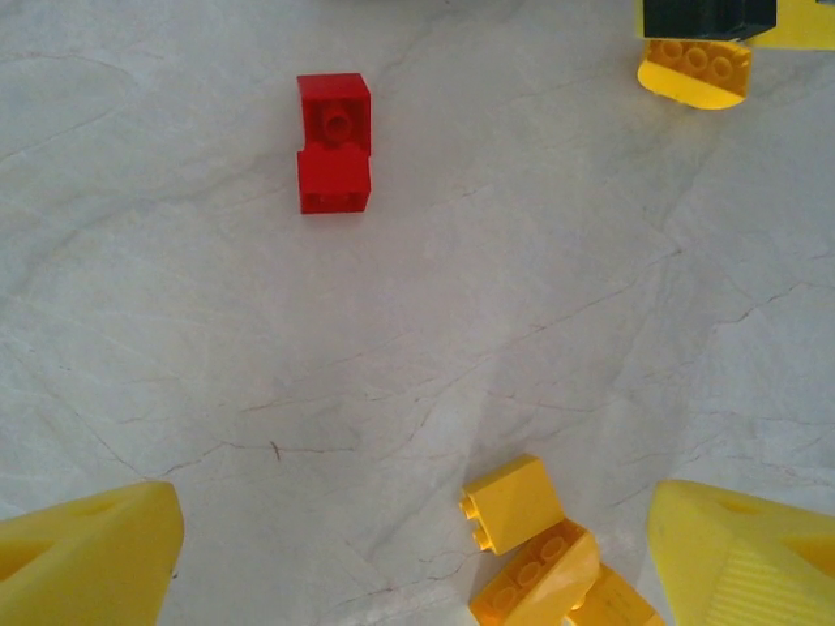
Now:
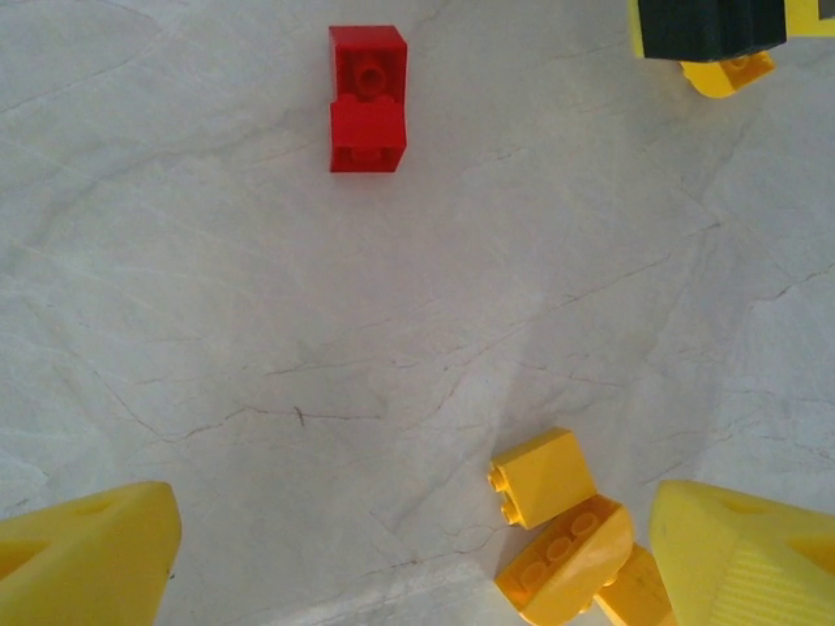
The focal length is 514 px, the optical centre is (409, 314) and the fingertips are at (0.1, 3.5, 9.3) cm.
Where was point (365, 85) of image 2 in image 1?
[333, 131]
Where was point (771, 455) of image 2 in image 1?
[739, 474]
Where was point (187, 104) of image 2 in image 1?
[162, 154]
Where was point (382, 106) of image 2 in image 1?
[348, 153]
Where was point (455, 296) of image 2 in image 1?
[425, 330]
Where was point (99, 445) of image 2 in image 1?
[81, 484]
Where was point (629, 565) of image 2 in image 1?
[597, 588]
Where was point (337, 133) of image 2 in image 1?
[305, 180]
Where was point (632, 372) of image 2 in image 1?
[599, 398]
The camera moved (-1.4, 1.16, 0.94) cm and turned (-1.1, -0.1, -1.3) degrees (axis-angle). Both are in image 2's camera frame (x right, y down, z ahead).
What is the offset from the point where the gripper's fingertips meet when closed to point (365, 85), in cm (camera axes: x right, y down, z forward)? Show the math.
In image 1: (333, 131)
Lens distortion: small
With the camera's turn undone = (333, 131) rotated by (1.1, 0.1, 1.3) degrees = (338, 118)
Shift in y = 118 - 85 = 33 px
Pixels from centre = 118 - 314 = -196 px
Depth = (focal length · move down - pixels from centre · move ahead) / shift = (514 · 1.16 - (-196) · 0.94) / 33 = (596.24 - (-184.24)) / 33 = 780.48 / 33 = 23.7 cm
Right of the camera = (x - centre x) · depth / focal length = (365 - 409) · 23.7 / 514 = -2.0 cm
Down from the camera = (y - centre y) · depth / focal length = (85 - 314) · 23.7 / 514 = -10.6 cm
From the fingertips = (right, down, depth) - fingertips = (-2.0, -10.6, 23.7) - (0.1, 3.5, 9.3) = (-2.1, -14.1, 14.4) cm
Between the fingers? no
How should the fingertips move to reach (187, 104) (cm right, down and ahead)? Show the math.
In image 1: (162, 154)
Lens distortion: small
With the camera's turn undone = (162, 154) rotated by (1.1, 0.1, 1.3) degrees = (165, 138)
Shift in y = 138 - 104 = 34 px
Pixels from centre = 138 - 314 = -176 px
Depth = (focal length · move down - pixels from centre · move ahead) / shift = (514 · 1.16 - (-176) · 0.94) / 34 = (596.24 - (-165.44)) / 34 = 761.68 / 34 = 22.4 cm
Right of the camera ≈ -9.8 cm
Down from the camera ≈ -9.3 cm
From the fingertips = (right, down, depth) - fingertips = (-9.8, -9.3, 22.4) - (0.1, 3.5, 9.3) = (-9.9, -12.8, 13.1) cm
Between the fingers? no
